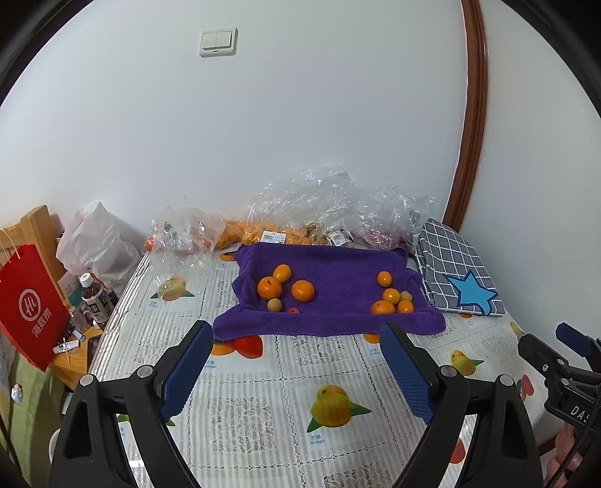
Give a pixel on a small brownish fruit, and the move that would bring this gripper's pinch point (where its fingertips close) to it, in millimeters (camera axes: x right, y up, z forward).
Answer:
(274, 305), offset (-37, -40, 242)

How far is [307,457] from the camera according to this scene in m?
0.191

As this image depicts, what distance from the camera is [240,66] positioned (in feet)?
1.350

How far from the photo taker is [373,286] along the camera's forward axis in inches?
18.08

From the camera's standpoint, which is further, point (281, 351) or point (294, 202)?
point (294, 202)

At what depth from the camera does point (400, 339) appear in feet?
0.306

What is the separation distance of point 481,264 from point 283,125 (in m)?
0.663

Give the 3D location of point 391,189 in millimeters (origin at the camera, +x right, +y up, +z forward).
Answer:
(210, 157, 475)

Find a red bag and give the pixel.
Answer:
(30, 304)

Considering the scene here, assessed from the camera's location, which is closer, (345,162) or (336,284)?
(336,284)

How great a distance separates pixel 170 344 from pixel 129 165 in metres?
0.518

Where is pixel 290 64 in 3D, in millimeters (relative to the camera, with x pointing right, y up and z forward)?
(-18, 490, 429)

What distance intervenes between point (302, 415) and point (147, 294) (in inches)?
13.82

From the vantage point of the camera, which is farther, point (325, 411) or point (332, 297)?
point (332, 297)

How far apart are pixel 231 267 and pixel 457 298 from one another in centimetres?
50.3

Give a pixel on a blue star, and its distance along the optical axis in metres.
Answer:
[462,278], 0.476 metres

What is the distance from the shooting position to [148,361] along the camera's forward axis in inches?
10.44

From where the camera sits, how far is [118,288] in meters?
0.482

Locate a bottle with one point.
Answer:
[94,297]

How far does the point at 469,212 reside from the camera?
651mm

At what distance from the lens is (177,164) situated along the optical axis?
1.703 ft

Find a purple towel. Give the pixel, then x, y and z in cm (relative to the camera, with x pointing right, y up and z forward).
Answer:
(338, 300), at (7.5, -7.6, 42.0)
